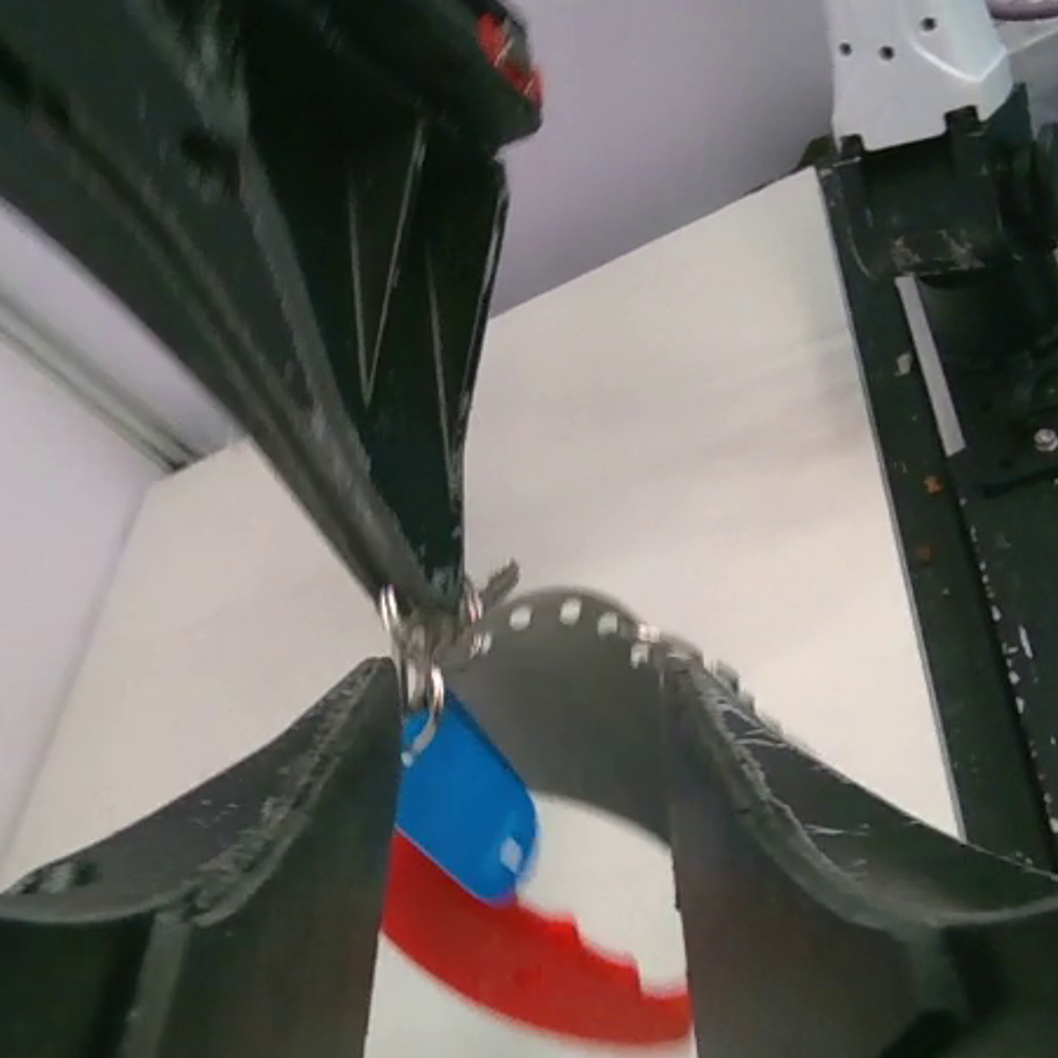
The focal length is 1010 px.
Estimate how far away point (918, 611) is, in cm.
47.8
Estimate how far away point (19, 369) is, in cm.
93.8
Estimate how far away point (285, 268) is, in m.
0.138
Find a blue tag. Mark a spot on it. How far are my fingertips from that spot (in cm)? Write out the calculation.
Where the fingertips would meet: pixel (530, 680), depth ≈ 14.9 cm
Blue tag: pixel (463, 796), depth ≈ 17.5 cm
Forward = object depth - fingertip depth = 17.5 - 14.9 = 2.6 cm
Right of the fingertips ≈ -1.2 cm
Down from the fingertips ≈ 2.3 cm
Distance = sqrt(forward^2 + right^2 + down^2) = sqrt(2.6^2 + (-1.2)^2 + 2.3^2) = 3.7 cm
